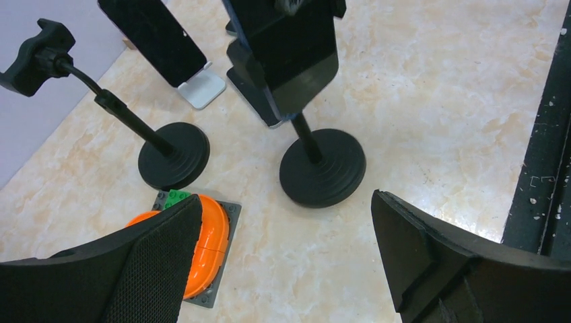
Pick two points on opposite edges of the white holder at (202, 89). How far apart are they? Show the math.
True size ≈ 6.6 cm
Edge pixels: (187, 100), (217, 75)
Size in the image = √((217 - 187)² + (100 - 75)²) = 39 px
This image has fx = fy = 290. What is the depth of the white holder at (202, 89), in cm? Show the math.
Distance = focal length · true size / size in the image = 290 · 6.6 / 39 = 49.1 cm
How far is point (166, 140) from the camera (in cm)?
42.1
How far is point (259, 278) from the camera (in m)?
0.349
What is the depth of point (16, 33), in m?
0.443
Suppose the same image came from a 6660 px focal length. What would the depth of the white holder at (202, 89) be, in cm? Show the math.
Distance = focal length · true size / size in the image = 6660 · 6.6 / 39 = 1127.1 cm
